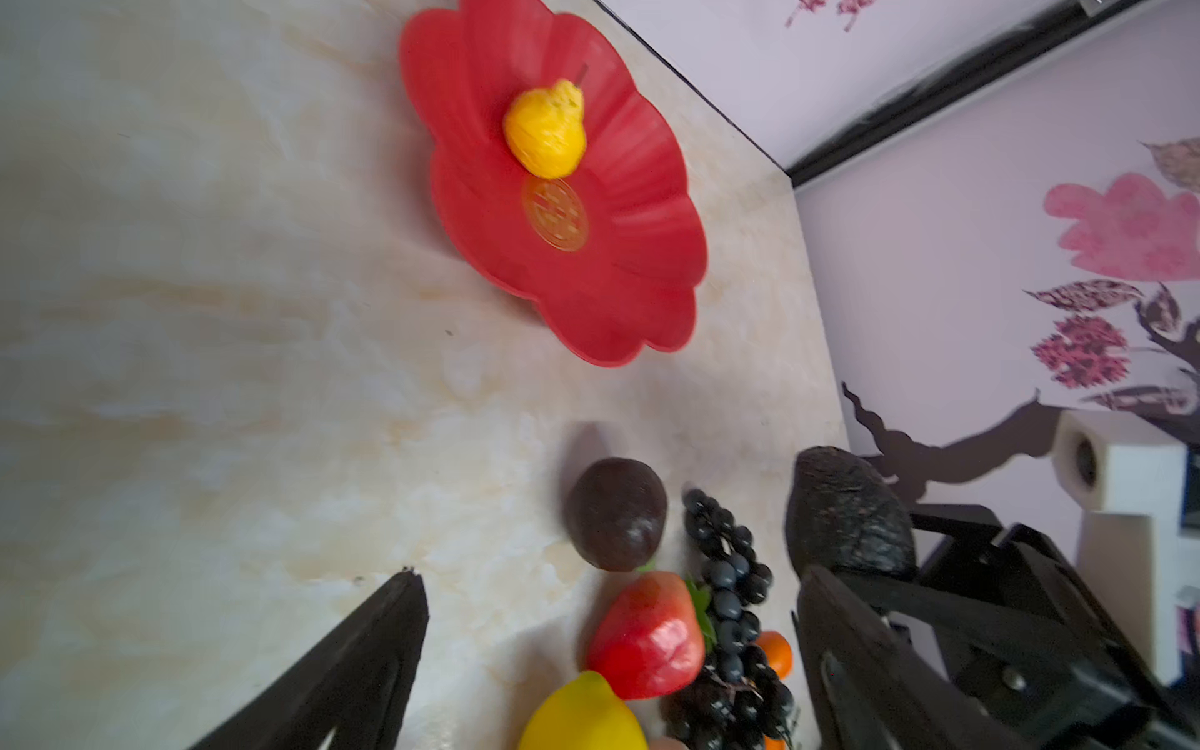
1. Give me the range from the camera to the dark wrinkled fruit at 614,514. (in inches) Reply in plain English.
Relative to the camera, the dark wrinkled fruit at 614,514 sits at a depth of 9.1 in.
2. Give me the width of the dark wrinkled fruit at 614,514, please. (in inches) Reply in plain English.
A grasp on the dark wrinkled fruit at 614,514 requires a jaw opening of about 2.3 in.
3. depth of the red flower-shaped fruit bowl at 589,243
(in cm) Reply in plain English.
The camera sees the red flower-shaped fruit bowl at 589,243 at a depth of 33.6 cm.
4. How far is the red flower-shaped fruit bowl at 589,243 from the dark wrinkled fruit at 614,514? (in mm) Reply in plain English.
The actual distance between the red flower-shaped fruit bowl at 589,243 and the dark wrinkled fruit at 614,514 is close to 198 mm.
